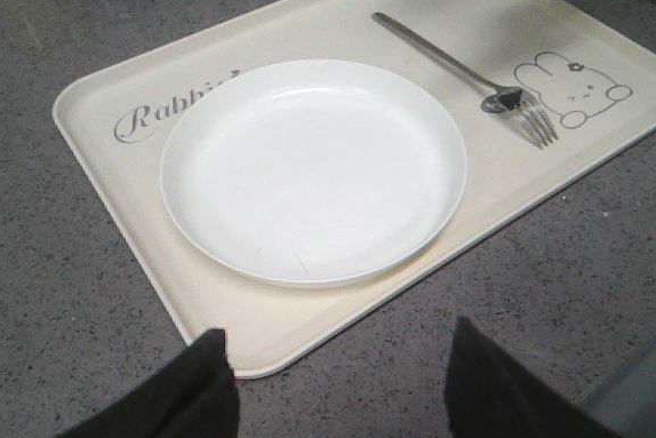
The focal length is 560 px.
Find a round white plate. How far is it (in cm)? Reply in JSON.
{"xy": [314, 172], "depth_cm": 35.5}
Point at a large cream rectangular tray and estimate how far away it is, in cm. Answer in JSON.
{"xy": [609, 92], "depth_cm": 39.7}
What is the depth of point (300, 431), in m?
0.263
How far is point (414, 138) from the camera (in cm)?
36.6
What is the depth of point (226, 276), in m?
0.312
